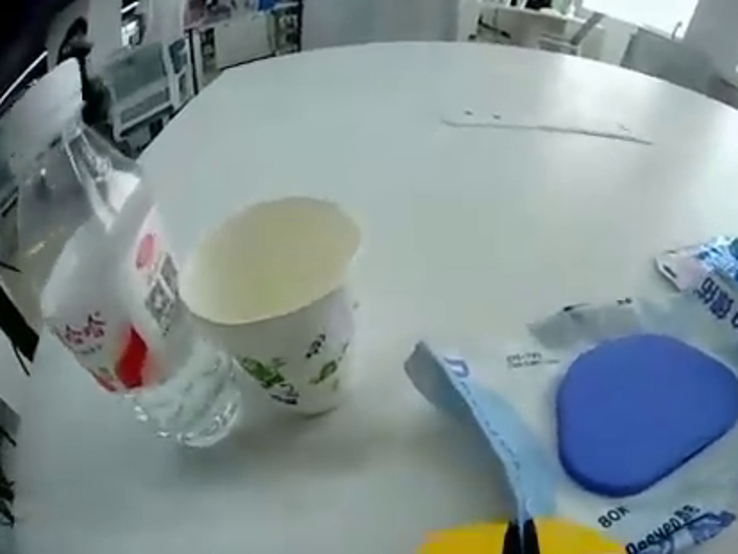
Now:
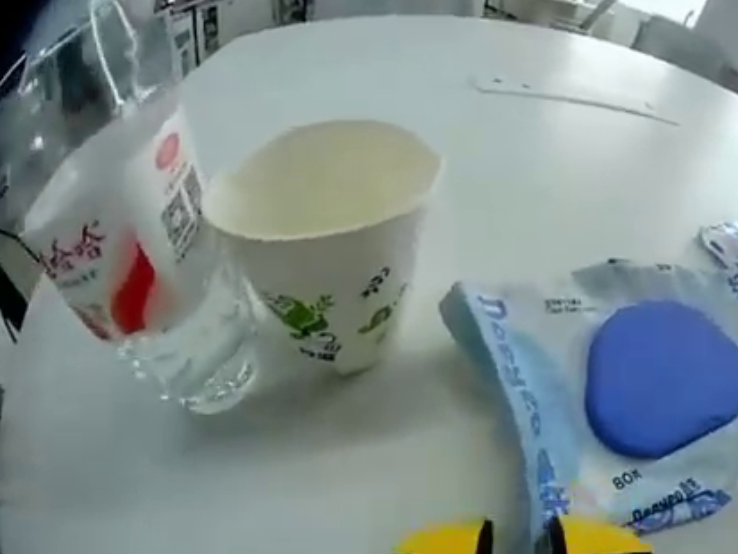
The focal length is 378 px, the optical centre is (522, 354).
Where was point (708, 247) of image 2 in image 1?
[664, 273]
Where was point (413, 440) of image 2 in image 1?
[366, 471]
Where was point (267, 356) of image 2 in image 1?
[246, 397]
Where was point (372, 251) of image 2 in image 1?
[310, 323]
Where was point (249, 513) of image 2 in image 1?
[233, 529]
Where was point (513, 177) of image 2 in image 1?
[473, 218]
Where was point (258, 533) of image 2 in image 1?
[240, 545]
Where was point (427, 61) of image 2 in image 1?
[405, 96]
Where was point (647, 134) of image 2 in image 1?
[619, 158]
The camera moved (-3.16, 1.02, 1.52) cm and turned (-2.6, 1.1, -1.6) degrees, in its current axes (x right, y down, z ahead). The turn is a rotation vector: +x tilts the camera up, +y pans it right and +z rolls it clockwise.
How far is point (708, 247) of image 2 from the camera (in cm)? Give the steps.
In image 1: (664, 273)
Lens distortion: too large to triangulate
Depth by eye ≈ 25.4 cm
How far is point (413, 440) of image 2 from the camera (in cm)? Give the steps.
In image 1: (366, 471)
Lens distortion: too large to triangulate
Depth by eye ≈ 13.5 cm
